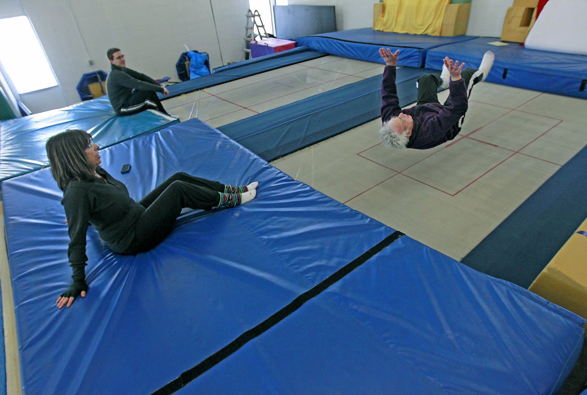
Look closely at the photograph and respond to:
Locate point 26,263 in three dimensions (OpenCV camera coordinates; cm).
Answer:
(-162, 40, 202)

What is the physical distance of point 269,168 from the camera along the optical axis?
108 inches

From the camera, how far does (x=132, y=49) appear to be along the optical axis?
25.0 feet

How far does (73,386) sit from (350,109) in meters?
3.82

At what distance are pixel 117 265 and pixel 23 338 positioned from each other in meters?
0.51

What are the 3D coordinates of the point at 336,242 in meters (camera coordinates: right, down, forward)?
(0.25, 0.26, 1.93)

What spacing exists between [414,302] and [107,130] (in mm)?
3829

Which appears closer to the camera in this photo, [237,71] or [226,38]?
[237,71]

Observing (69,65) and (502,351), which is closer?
(502,351)

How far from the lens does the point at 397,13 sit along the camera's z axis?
6492mm

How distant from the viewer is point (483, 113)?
12.7ft

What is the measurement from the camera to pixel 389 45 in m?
5.65

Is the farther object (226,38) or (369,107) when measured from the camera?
(226,38)

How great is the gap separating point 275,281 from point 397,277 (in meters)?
0.62

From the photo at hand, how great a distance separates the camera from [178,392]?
4.30 ft

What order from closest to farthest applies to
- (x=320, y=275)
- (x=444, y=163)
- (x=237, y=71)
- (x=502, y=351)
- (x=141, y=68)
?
(x=502, y=351) < (x=320, y=275) < (x=444, y=163) < (x=237, y=71) < (x=141, y=68)

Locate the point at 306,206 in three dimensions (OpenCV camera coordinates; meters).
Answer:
(0.08, 0.06, 2.24)

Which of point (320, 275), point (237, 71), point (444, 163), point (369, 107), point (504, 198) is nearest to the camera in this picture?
point (320, 275)

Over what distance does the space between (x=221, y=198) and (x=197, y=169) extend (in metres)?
0.73

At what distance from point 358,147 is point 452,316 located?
2.27 metres

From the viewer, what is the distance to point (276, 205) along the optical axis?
229 cm

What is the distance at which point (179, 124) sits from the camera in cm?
370

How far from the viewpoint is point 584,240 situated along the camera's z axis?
5.63 feet
